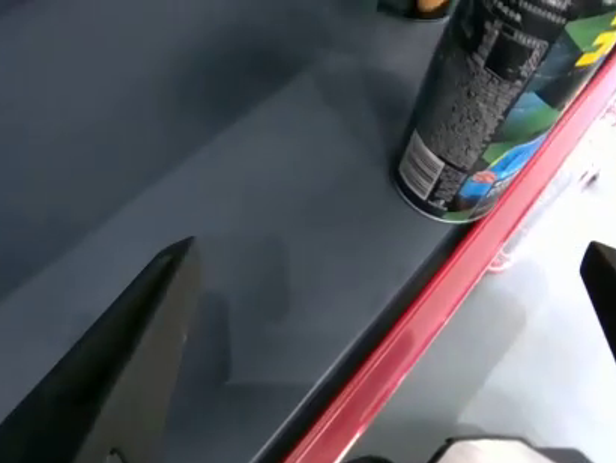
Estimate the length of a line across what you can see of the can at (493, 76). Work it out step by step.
Actual span ~ 6.1 cm
Edge pixels: (441, 37), (555, 123)
Span in the image = sqrt((555 - 441)**2 + (123 - 37)**2) = 143 px
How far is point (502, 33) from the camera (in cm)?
18.0
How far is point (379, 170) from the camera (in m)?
0.295
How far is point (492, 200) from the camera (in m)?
0.273
